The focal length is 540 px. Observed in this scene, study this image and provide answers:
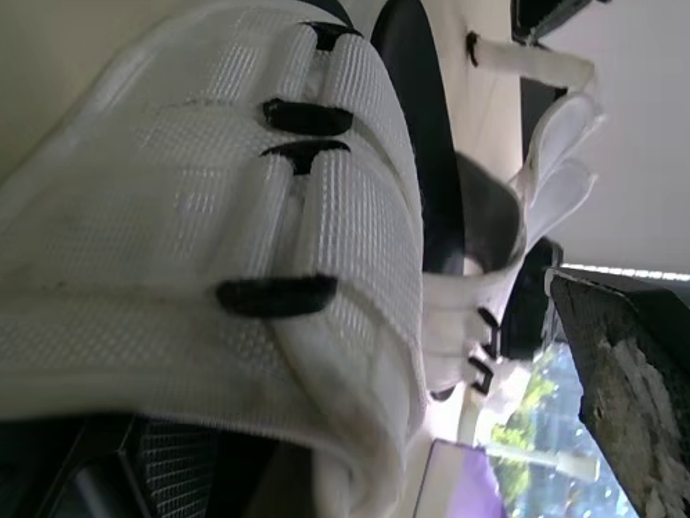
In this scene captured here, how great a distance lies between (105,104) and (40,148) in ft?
0.047

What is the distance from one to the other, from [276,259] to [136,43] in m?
0.077

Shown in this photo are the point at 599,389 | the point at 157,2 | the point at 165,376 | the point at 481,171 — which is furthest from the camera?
the point at 481,171

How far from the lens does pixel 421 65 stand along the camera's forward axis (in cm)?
20.4

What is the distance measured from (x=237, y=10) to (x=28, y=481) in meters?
0.094

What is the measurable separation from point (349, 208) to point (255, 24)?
0.178 feet

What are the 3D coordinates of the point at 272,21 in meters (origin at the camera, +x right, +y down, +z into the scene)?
(-0.015, -0.047, 0.108)

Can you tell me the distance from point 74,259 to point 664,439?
80 mm

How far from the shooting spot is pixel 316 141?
0.271ft

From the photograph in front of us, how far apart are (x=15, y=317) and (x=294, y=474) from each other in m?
0.042

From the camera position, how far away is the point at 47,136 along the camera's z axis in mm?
99

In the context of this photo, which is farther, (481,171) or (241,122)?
(481,171)

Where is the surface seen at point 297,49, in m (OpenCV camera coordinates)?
(-0.009, -0.038, 0.099)

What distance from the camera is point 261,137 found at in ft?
0.266

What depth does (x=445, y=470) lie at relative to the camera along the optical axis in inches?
16.70

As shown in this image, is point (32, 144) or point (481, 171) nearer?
point (32, 144)

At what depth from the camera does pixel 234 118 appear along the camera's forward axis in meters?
0.084

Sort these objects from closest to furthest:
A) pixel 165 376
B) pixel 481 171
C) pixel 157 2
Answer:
pixel 165 376 → pixel 157 2 → pixel 481 171

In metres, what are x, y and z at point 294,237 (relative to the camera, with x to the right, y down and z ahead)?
(-0.006, -0.003, 0.067)

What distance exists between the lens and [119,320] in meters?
0.066

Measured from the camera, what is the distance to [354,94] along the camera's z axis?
94 millimetres

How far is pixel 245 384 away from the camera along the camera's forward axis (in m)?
0.062

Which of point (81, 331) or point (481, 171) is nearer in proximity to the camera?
point (81, 331)
